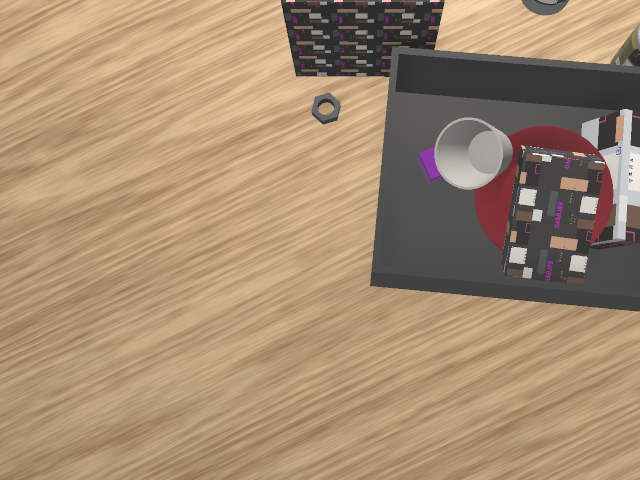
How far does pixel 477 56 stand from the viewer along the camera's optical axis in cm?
131.2

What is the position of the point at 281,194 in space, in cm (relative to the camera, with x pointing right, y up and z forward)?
(-5.6, 6.7, 146.8)

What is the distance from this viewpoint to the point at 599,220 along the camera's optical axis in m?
1.358

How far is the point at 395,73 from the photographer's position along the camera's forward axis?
4.309ft

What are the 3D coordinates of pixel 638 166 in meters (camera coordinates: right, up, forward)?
(0.431, 0.099, 1.357)

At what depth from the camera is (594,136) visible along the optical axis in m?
1.414

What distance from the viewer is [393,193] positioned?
1.459m

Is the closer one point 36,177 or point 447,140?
point 447,140

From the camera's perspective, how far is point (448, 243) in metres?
1.445

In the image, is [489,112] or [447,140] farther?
[489,112]

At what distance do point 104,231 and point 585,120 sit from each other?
2.370 feet

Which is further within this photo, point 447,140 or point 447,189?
point 447,189

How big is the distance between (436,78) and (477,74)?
0.205 feet

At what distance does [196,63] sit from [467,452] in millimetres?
692

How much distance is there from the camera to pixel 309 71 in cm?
147.0

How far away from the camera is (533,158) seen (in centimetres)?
126.1

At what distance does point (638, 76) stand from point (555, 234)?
0.239 metres

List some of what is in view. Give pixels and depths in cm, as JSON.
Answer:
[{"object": "box", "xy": [552, 215], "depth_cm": 127.5}, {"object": "nut", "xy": [322, 100], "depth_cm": 147.2}]
